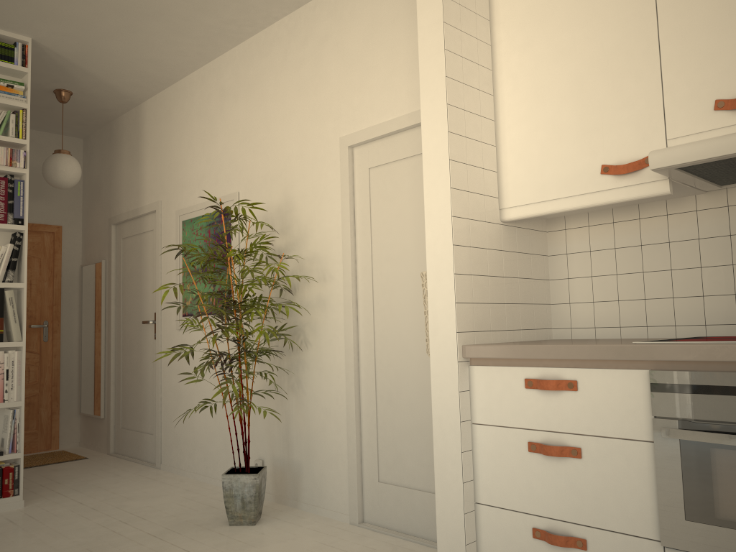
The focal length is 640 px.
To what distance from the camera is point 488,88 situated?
2338 mm

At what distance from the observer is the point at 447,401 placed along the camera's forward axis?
2103 millimetres

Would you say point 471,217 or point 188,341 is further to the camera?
point 188,341

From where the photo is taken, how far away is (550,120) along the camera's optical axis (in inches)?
86.0

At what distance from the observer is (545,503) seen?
1.89 m

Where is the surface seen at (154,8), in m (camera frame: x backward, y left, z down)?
(-3.73, 1.25, -1.54)

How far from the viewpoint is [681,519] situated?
5.27 ft

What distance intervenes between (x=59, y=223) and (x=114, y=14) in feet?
9.03

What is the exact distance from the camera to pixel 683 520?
63.1 inches

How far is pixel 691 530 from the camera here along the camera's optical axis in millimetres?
1589

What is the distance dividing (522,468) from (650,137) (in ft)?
3.54

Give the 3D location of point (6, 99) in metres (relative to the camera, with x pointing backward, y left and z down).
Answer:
(-3.92, 2.22, -1.06)

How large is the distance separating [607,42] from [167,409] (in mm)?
3900

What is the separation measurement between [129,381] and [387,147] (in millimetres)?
3273

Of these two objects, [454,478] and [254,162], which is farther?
[254,162]

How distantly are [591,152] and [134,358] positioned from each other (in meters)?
4.25

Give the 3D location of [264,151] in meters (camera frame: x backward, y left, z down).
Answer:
(-3.97, 0.64, -0.75)

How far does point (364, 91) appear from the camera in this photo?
3.34 m

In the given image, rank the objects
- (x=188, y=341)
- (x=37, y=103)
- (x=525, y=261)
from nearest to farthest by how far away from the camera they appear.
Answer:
(x=525, y=261) → (x=188, y=341) → (x=37, y=103)

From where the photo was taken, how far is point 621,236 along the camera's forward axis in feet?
7.65

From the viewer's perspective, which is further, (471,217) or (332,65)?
(332,65)

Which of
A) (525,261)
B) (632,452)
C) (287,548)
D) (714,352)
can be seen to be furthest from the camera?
(287,548)

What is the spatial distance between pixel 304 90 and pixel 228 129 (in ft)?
2.65
